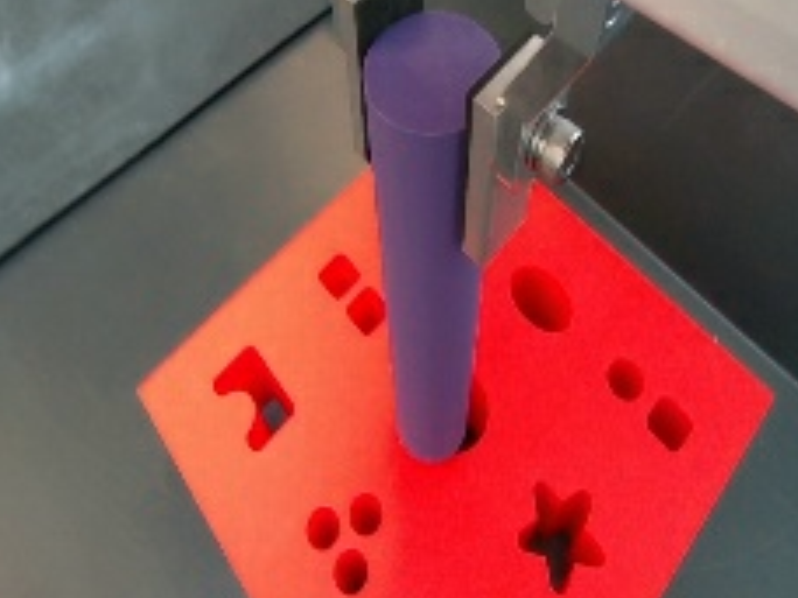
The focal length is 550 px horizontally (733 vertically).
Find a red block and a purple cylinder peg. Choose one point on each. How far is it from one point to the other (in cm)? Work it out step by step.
Red block: at (607, 428), depth ≈ 25.9 cm
Purple cylinder peg: at (421, 75), depth ≈ 12.4 cm
Offset in the image plane ≈ 12.6 cm
Depth offset = 25.9 - 12.4 = 13.5 cm
Straight-line distance = √(offset in the image plane² + depth offset²) = √(12.6² + 13.5²) = 18.5 cm
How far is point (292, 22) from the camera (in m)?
0.461
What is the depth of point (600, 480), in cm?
24.9
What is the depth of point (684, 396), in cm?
26.4
